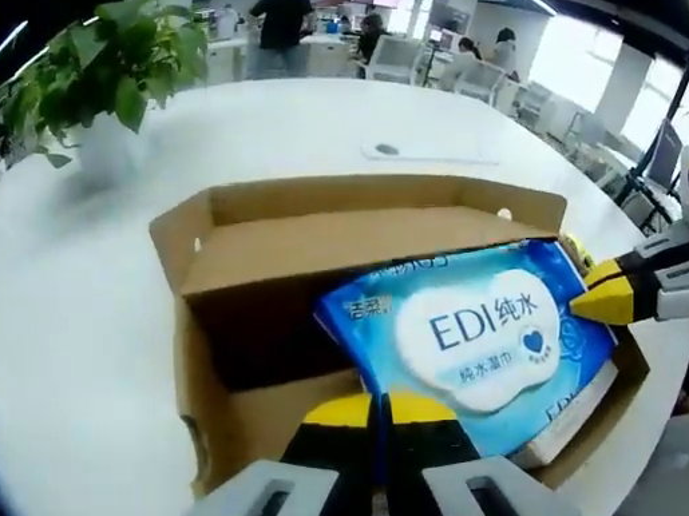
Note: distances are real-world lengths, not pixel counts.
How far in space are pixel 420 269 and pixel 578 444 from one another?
156 mm

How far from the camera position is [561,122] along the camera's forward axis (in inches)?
130.91

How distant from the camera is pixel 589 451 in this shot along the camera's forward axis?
0.267 ft

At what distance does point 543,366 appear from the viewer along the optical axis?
0.120 metres

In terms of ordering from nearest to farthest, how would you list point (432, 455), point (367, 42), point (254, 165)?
point (432, 455) → point (254, 165) → point (367, 42)

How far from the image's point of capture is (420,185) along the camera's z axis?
1.030ft

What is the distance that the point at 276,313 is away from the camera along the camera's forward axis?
0.158 metres

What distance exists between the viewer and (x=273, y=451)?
5.94 inches

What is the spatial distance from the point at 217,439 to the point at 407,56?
280.0cm

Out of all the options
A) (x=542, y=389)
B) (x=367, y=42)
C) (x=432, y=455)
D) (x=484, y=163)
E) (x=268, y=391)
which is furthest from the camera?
(x=367, y=42)

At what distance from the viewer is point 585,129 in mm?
2896

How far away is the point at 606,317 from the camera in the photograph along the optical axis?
0.119 metres

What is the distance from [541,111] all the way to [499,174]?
15.383 ft

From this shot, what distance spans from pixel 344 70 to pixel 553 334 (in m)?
3.082

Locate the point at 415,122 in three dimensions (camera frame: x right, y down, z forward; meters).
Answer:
(0.156, -0.317, 0.589)

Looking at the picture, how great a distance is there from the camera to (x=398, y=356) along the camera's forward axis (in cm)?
12.0

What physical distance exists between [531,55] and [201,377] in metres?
6.034

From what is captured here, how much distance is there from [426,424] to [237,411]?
14.3 centimetres

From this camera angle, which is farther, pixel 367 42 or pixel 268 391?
pixel 367 42

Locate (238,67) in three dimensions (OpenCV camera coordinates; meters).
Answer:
(-1.144, -1.926, 2.261)

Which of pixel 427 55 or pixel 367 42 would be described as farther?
pixel 427 55

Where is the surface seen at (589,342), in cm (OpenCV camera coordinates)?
(15.7, 5.5, 12.6)

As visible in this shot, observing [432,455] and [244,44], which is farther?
[244,44]
